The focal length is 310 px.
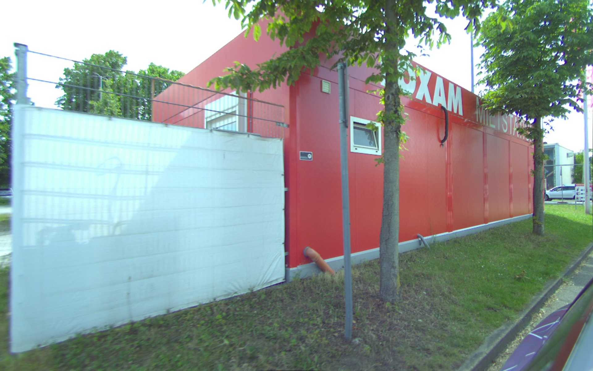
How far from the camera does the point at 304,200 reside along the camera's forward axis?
4116mm

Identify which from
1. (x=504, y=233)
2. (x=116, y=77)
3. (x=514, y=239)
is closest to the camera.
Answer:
(x=116, y=77)

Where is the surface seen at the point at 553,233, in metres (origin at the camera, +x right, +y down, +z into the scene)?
(7.14, 1.36, 8.38)

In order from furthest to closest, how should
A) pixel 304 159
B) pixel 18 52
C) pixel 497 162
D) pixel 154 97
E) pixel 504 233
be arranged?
pixel 497 162, pixel 504 233, pixel 304 159, pixel 154 97, pixel 18 52

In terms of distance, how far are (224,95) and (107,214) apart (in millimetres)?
1631

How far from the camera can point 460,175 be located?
7483 mm

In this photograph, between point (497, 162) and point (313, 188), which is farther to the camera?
point (497, 162)

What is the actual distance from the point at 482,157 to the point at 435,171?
9.18 ft

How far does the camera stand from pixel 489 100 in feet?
27.3

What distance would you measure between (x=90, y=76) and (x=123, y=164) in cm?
74

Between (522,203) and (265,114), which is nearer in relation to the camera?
(265,114)

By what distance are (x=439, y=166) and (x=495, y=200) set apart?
3717 mm

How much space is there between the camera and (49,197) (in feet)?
7.83

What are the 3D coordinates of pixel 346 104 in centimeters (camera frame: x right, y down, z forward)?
(51, -69, 285)

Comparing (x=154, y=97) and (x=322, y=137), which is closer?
(x=154, y=97)

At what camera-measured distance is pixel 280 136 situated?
3903 mm

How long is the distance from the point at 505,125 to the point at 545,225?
3.18m

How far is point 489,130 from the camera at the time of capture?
8.84 metres

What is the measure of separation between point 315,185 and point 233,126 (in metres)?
1.32

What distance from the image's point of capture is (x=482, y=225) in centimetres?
828

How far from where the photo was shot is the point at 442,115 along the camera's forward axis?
6949mm

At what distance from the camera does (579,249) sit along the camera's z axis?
267 inches

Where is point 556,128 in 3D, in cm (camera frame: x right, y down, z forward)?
(698, -135, 811)
